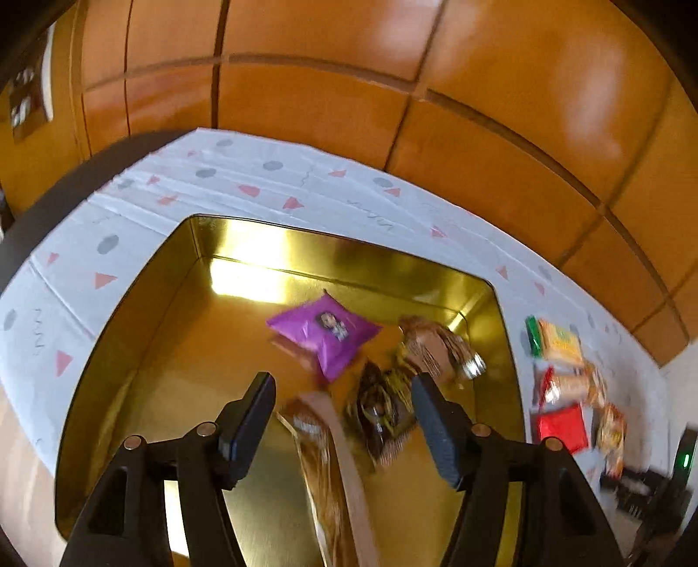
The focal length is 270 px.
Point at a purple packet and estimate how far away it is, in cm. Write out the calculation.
Pixel: (325, 334)
Edges: (301, 305), (356, 355)
Apparent span = √((356 - 301)² + (355 - 305)²) = 74 px
Real span ≈ 5.3 cm
Depth = focal length × real span / apparent span = 270 × 5.3 / 74 = 19.3 cm
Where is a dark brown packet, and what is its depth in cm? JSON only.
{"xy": [384, 415], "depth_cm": 15.4}
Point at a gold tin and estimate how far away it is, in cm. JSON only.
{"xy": [131, 305], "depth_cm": 14.5}
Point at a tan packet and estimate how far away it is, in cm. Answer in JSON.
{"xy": [436, 349], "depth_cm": 17.8}
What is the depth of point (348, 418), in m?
0.169
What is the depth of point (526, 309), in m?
0.281
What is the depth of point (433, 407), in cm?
8.6
